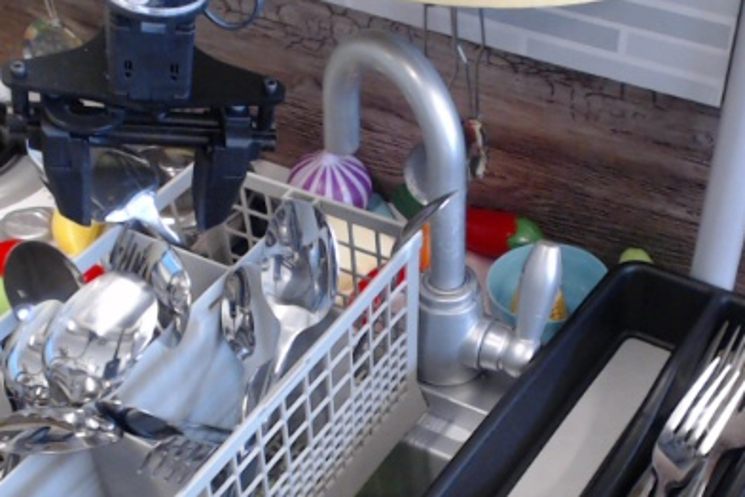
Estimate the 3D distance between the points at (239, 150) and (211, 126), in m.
0.015
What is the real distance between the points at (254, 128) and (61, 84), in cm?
7.5
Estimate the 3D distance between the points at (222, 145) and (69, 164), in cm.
5.8
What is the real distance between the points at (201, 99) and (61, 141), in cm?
5.4
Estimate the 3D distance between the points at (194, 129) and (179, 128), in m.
0.006
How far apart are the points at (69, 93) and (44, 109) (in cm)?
1.4
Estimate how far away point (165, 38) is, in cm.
40.4
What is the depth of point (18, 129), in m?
0.432
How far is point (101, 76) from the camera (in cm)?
42.5
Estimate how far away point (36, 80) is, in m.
0.416
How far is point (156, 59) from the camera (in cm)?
41.1
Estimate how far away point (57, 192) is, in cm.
44.9
